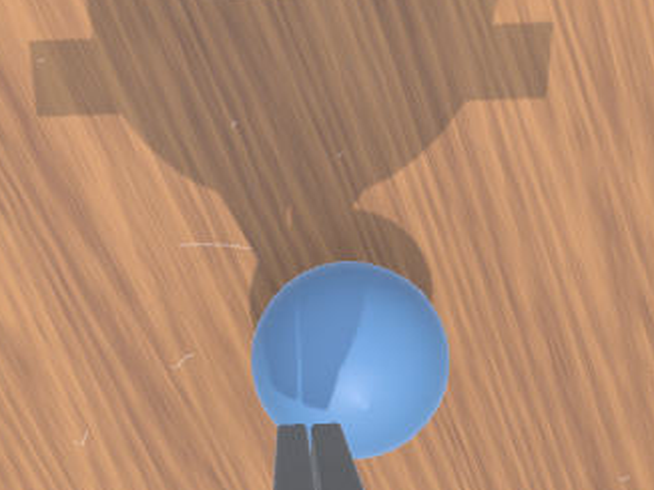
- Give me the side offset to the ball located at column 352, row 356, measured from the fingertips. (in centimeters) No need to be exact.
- 1 cm right.
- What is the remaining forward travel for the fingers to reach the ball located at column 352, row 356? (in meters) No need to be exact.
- Around 0.03 m.
